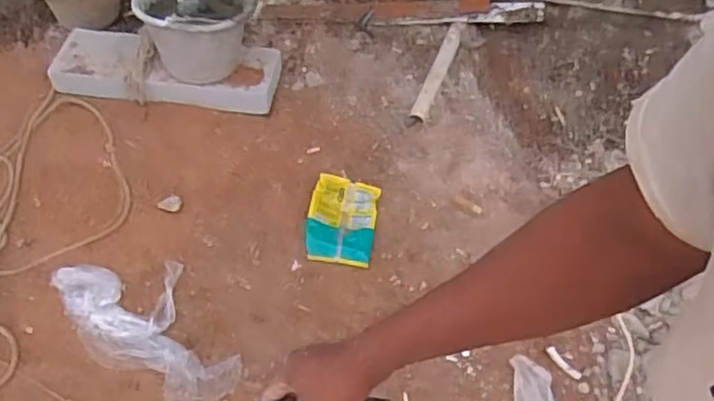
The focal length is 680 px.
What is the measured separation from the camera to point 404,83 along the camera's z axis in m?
2.037

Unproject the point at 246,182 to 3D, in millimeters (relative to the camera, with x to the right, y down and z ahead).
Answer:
(-287, -46, 1769)

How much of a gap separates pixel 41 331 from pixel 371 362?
47.01 inches

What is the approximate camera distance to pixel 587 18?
2148mm

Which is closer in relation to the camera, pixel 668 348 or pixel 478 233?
pixel 668 348

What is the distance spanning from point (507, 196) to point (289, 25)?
869mm

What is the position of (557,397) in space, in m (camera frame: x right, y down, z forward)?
(0.441, 0.432, 1.498)

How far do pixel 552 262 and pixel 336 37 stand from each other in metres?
1.772

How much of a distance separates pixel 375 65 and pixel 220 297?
35.00 inches

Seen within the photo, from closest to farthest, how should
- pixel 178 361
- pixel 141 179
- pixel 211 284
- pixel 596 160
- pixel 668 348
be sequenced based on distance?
pixel 668 348
pixel 178 361
pixel 211 284
pixel 141 179
pixel 596 160

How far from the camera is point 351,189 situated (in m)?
1.724

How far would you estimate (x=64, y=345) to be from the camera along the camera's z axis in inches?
57.93

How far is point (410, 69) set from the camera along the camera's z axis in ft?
6.763

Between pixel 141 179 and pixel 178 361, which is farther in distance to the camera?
pixel 141 179

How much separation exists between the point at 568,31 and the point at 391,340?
1.852 m

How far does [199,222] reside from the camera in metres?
1.706

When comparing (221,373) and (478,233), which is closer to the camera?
(221,373)

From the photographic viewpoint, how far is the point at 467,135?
194.3cm

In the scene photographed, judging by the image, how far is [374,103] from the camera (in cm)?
199.2

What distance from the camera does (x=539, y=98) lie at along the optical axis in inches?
80.64

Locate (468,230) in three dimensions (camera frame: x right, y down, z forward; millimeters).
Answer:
(289, 77, 1778)

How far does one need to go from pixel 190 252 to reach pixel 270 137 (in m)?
0.410

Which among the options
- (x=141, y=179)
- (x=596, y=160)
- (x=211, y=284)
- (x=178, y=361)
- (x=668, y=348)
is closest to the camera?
(x=668, y=348)
